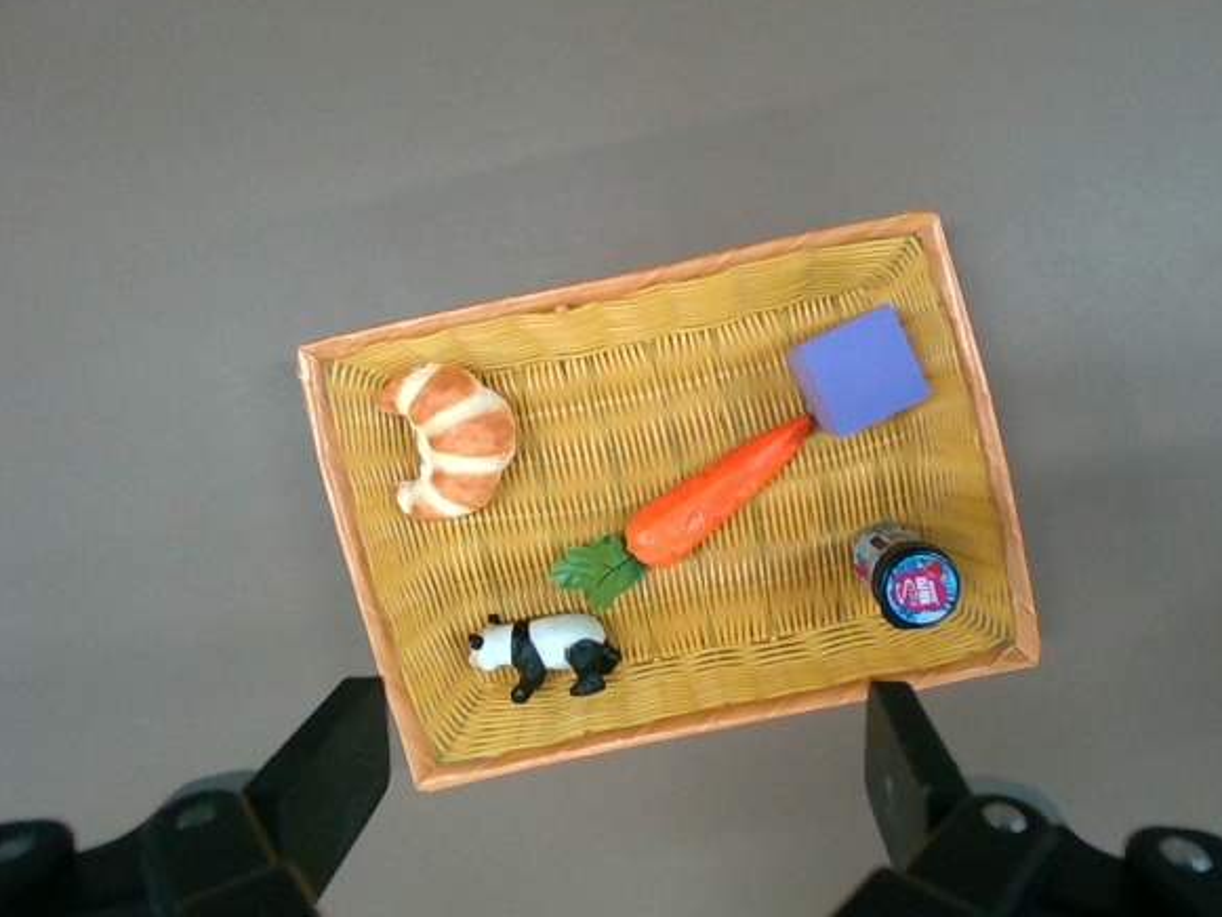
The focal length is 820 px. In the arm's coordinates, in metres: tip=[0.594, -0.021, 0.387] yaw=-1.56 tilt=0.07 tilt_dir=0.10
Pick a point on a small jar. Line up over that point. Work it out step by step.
Small jar: at (907, 581)
Where the gripper would land: (666, 511)
Error right in the picture ≈ 0.139 m
Error up in the picture ≈ -0.036 m
Picture right, in the arm's axes = (cos(yaw), sin(yaw)) = (cos(-1.56), sin(-1.56)) = (0.011, -1.000)
Picture up, in the arm's axes = (-sin(yaw), cos(yaw)) = (1.000, 0.011)
Move = error right × picture right + error up × picture up = 0.139 × (0.011, -1.000) + (-0.036) × (1.000, 0.011) = (-0.034, -0.139) m
Goal = tip + move = (0.594, -0.021) + (-0.034, -0.139) = (0.560, -0.160) m
Distance to move = √((-0.034)² + (-0.139)²) = 0.143 m
Already lined up (within 0.02 m)? 0.143 ≥ 0.02, so no
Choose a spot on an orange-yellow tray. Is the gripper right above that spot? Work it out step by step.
Orange-yellow tray: at (352, 539)
Where the gripper would land: (666, 511)
Error right in the picture ≈ -0.192 m
Error up in the picture ≈ -0.011 m
Picture right, in the arm's axes = (cos(yaw), sin(yaw)) = (cos(-1.56), sin(-1.56)) = (0.011, -1.000)
Picture up, in the arm's axes = (-sin(yaw), cos(yaw)) = (1.000, 0.011)
Move = error right × picture right + error up × picture up = -0.192 × (0.011, -1.000) + (-0.011) × (1.000, 0.011) = (-0.013, 0.192) m
Goal = tip + move = (0.594, -0.021) + (-0.013, 0.192) = (0.581, 0.171) m
Distance to move = √((-0.013)² + 0.192²) = 0.192 m
Lined up (within 0.02 m)? 0.192 ≥ 0.02, so no
